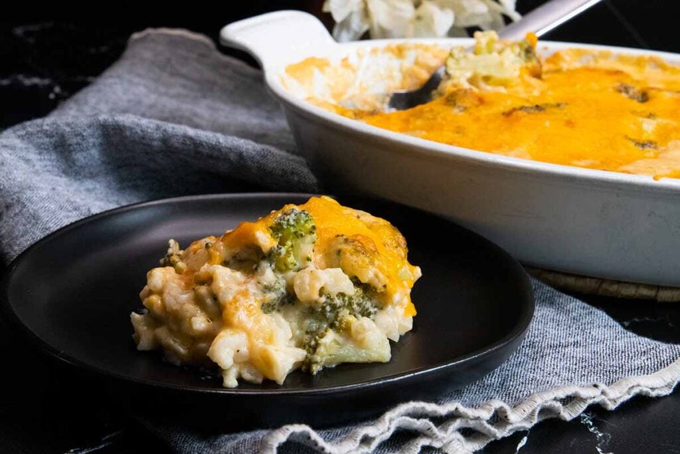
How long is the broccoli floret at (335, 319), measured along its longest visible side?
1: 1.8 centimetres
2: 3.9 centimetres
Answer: 2
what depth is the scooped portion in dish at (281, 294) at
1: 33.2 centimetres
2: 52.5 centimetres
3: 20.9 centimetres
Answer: 2
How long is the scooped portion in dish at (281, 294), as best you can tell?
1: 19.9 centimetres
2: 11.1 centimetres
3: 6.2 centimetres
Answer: 2
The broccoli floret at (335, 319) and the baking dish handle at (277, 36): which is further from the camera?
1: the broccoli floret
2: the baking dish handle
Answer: 2
